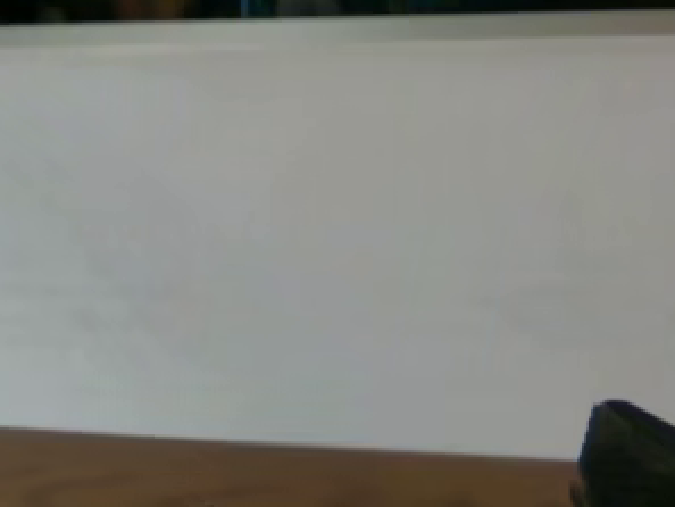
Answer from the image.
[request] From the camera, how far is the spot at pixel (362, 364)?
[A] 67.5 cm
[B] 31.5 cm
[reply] [A]
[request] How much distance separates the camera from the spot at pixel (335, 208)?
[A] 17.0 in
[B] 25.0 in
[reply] [B]
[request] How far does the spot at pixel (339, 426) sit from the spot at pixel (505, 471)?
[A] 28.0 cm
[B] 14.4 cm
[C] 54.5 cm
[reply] [B]
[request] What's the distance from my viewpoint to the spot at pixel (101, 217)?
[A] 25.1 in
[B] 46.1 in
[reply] [A]
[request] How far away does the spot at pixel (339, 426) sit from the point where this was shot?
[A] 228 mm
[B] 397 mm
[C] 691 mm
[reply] [C]
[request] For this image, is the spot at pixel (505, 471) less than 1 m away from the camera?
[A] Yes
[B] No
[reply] [A]
